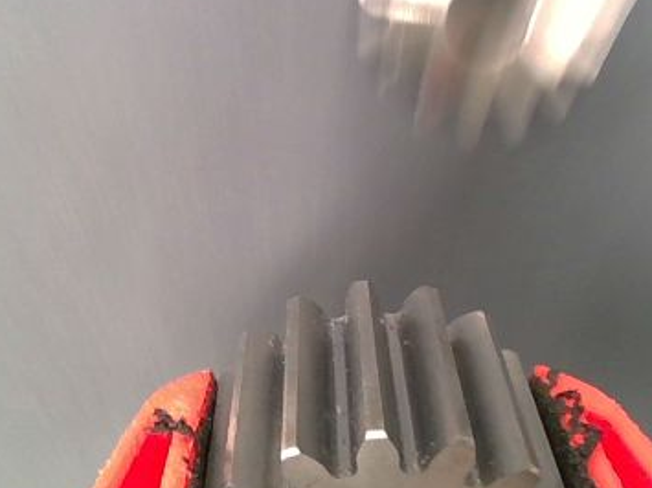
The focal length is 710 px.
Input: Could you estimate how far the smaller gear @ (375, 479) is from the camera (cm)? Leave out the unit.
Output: 7.4
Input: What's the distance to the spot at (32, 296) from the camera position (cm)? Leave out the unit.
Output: 16.9
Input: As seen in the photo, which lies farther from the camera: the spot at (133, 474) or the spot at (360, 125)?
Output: spot at (360, 125)
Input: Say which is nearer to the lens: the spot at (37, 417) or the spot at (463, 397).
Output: spot at (463, 397)
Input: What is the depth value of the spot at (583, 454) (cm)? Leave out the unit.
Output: 7.8
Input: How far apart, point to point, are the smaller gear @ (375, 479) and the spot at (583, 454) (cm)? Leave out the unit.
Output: 2.3
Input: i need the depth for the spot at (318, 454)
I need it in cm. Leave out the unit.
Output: 7.3
